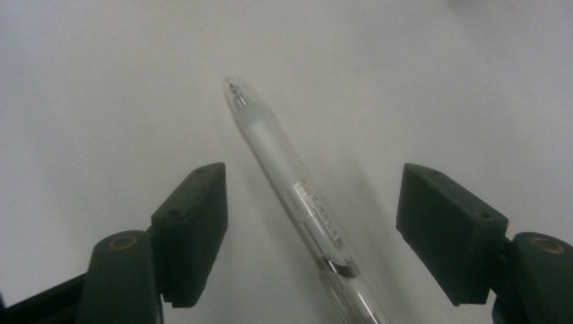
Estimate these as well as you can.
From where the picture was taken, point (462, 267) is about 6.8 centimeters away.
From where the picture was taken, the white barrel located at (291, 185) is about 13.1 centimeters away.
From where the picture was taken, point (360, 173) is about 13.1 centimeters away.
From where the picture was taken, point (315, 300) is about 12.6 centimeters away.
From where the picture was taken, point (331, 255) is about 12.7 centimeters away.
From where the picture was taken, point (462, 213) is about 6.9 centimeters away.
